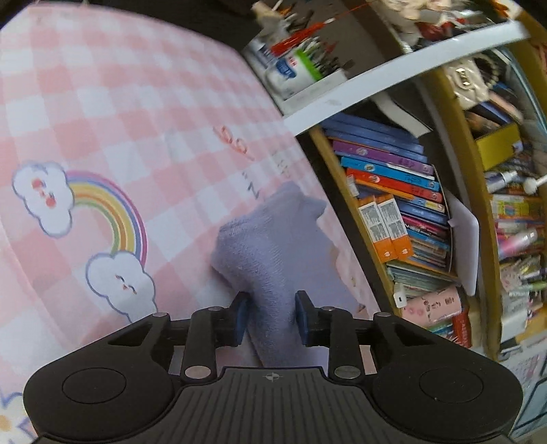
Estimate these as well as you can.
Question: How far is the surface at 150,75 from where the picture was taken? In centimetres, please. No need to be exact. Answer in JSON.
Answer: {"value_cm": 17}

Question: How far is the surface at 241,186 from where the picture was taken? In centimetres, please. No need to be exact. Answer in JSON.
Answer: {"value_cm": 23}

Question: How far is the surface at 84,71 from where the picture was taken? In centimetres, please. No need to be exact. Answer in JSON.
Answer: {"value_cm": 11}

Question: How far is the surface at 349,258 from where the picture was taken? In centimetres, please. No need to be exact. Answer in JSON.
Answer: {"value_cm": 47}

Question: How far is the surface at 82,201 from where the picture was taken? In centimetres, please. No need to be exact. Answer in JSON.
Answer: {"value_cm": 10}

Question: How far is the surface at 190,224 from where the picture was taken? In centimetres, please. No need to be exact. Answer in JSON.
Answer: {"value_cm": 16}

